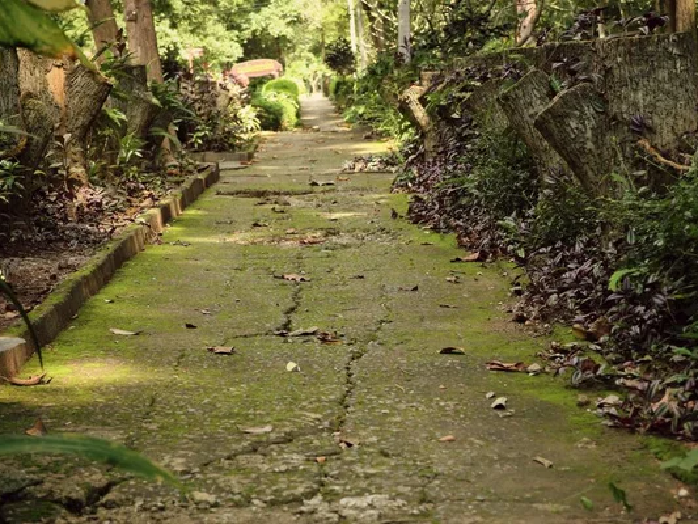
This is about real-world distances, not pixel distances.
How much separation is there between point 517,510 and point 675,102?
2.72m

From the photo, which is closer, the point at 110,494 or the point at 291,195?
the point at 110,494

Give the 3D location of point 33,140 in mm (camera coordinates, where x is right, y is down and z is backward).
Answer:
(-2214, -850, -7172)

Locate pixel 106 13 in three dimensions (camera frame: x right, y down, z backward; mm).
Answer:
(-3416, -3499, -14402)

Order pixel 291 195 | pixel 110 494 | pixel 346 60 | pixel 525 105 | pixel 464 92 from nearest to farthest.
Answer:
pixel 110 494 < pixel 525 105 < pixel 464 92 < pixel 291 195 < pixel 346 60

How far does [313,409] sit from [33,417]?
1.03 metres

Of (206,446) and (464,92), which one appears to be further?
(464,92)

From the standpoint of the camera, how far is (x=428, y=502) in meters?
2.98

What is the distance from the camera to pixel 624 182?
4836 millimetres

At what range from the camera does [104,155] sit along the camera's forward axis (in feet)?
32.8

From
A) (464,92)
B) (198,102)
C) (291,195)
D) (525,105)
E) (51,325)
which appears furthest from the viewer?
(198,102)

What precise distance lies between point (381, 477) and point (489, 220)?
4221 mm

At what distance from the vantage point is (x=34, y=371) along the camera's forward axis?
14.4ft

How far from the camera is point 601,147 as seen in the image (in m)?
5.14

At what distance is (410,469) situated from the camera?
3.23 metres

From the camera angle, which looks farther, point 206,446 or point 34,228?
point 34,228

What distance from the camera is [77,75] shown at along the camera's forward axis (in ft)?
27.7

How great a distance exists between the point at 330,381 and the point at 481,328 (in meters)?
1.13

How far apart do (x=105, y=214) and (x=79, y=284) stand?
2.76m

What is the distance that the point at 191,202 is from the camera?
10560mm

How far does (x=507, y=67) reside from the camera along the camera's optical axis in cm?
749

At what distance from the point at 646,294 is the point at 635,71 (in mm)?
1278

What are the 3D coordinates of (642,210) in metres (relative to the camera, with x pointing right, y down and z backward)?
(1.26, -0.22, -4.35)
